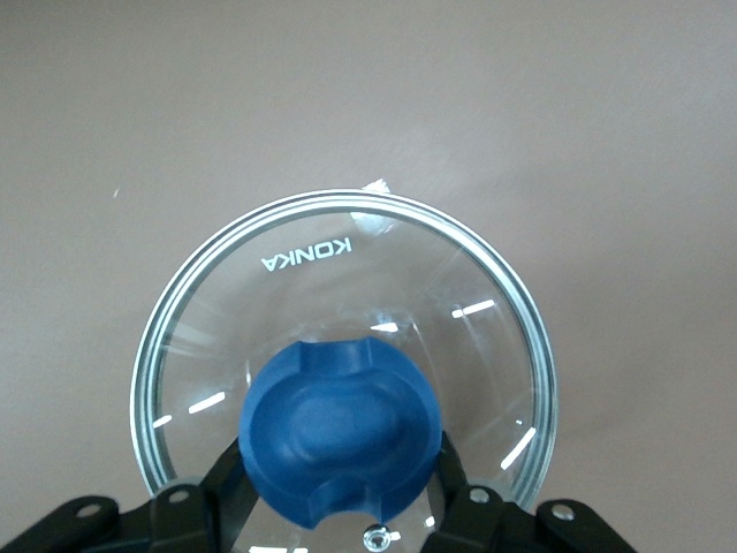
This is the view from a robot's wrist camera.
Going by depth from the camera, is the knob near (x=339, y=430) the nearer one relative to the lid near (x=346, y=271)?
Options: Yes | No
Yes
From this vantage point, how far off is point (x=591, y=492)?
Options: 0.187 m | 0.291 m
0.291 m
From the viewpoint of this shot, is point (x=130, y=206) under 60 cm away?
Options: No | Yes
Yes
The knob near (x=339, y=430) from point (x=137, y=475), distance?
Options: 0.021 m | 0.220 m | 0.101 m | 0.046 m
0.220 m
